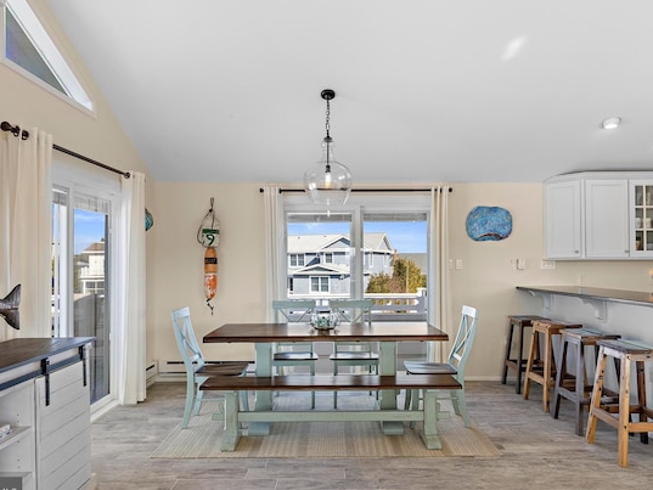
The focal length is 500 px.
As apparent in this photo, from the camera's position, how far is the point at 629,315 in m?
3.94

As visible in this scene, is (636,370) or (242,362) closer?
(636,370)

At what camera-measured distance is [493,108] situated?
4.27 meters

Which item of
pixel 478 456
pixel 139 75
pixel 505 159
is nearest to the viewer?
pixel 478 456

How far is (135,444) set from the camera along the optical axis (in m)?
3.58

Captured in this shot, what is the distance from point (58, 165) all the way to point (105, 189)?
0.68 m

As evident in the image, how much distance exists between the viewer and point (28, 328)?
10.0 ft

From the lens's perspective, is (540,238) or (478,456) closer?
(478,456)

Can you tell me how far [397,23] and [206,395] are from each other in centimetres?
352

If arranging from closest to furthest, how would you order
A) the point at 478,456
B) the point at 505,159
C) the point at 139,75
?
the point at 478,456, the point at 139,75, the point at 505,159

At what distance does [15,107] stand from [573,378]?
4812 mm

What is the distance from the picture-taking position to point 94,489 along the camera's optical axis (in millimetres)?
2861

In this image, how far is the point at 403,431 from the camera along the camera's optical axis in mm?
3745

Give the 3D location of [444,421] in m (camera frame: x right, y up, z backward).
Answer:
(0.96, -1.43, -4.03)

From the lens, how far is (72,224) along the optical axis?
13.0 feet

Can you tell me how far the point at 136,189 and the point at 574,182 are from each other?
442 centimetres

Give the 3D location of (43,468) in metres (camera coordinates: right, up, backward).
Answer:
(-1.35, -1.07, -2.37)

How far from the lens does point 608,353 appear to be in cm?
341

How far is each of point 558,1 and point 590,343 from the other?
244 cm

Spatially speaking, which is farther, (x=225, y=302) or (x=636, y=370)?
(x=225, y=302)

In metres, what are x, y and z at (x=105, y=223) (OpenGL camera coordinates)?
(-2.00, 0.20, -4.49)

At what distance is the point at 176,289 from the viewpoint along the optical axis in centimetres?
546

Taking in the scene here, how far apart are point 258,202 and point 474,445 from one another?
3267mm
